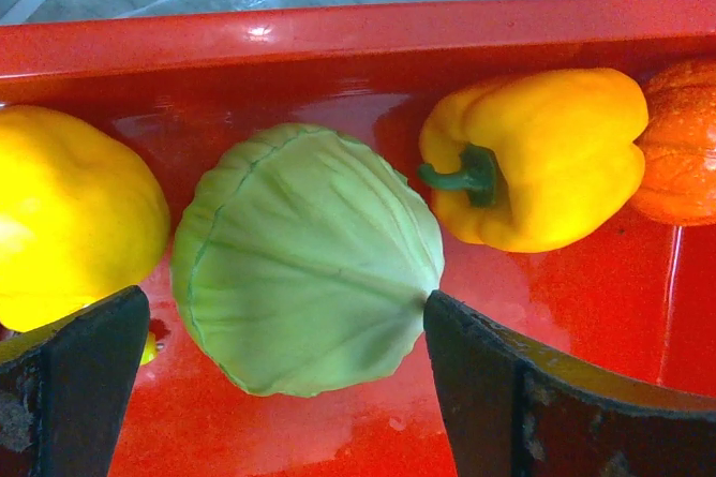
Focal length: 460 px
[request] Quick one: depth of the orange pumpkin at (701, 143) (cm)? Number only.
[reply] 18
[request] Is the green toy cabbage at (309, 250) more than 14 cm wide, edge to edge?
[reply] No
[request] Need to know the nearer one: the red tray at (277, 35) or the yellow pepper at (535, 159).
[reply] red tray
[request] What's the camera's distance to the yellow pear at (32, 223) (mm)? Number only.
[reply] 131
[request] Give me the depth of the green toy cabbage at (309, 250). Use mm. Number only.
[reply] 134
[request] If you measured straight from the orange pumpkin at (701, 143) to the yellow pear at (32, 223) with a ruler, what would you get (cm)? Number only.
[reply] 25
